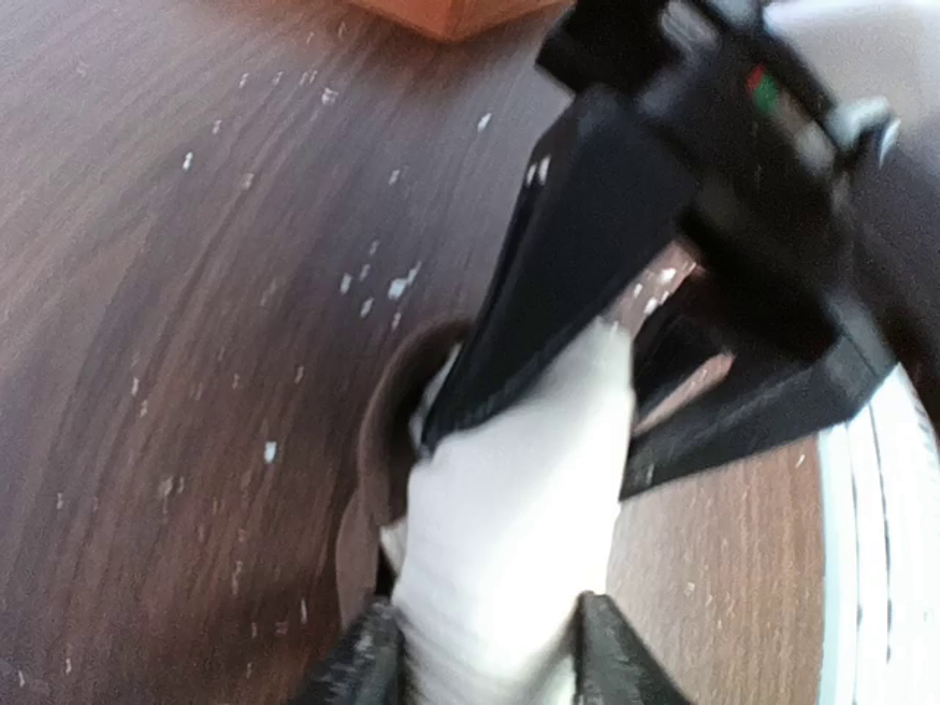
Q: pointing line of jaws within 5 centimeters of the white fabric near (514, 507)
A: yes
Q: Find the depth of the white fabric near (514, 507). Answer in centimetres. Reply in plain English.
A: Close to 8.5 centimeters.
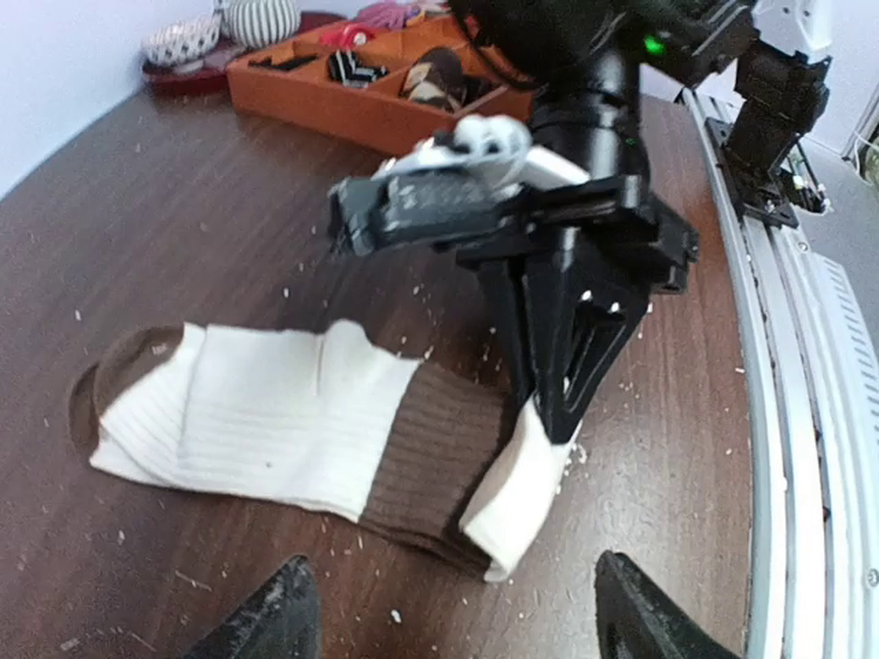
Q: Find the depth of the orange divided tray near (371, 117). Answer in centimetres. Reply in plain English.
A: Close to 32.8 centimeters.
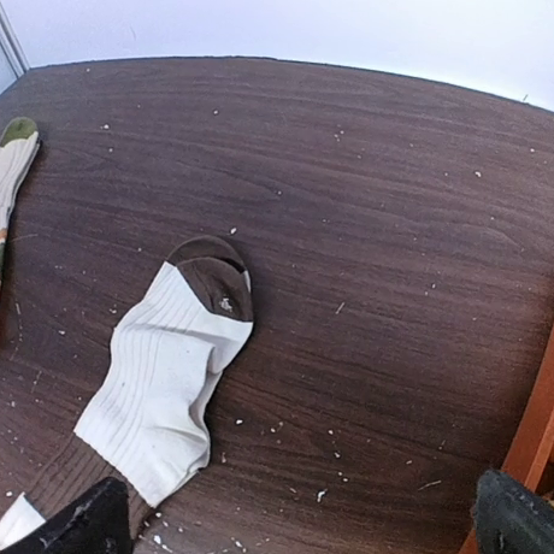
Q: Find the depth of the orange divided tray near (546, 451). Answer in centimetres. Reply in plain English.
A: Close to 17.0 centimeters.
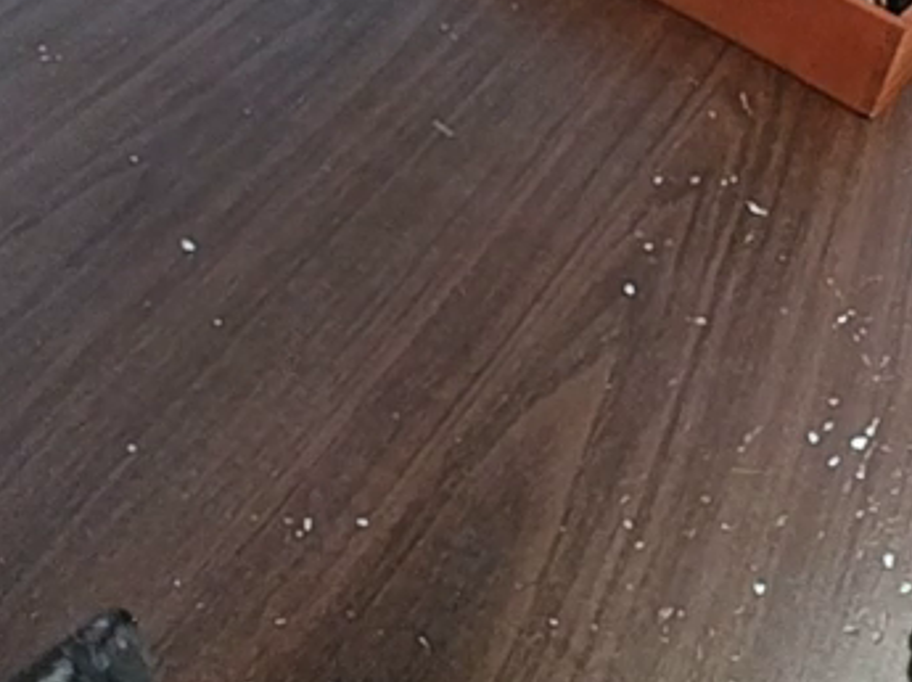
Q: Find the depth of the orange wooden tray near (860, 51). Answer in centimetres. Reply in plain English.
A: Close to 35.7 centimeters.
